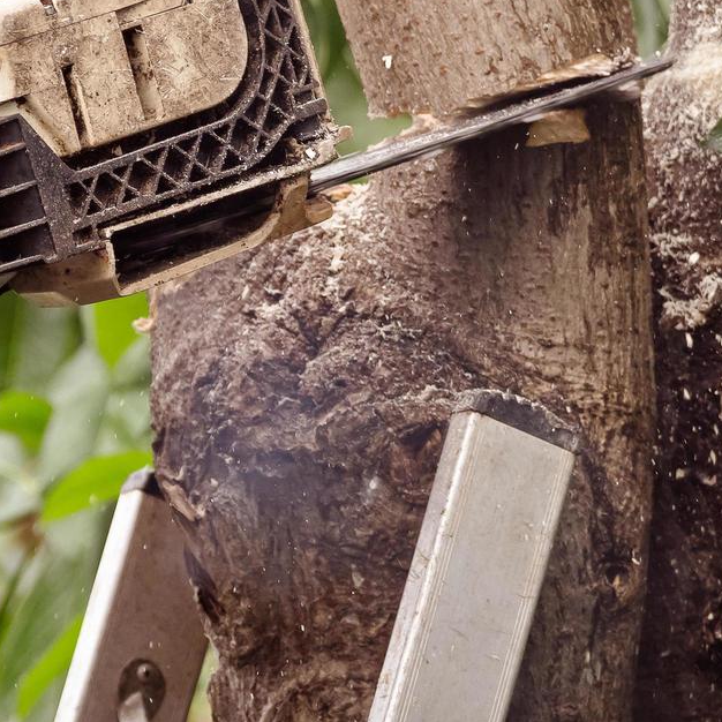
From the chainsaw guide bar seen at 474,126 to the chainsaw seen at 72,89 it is twenty-eight centimetres.
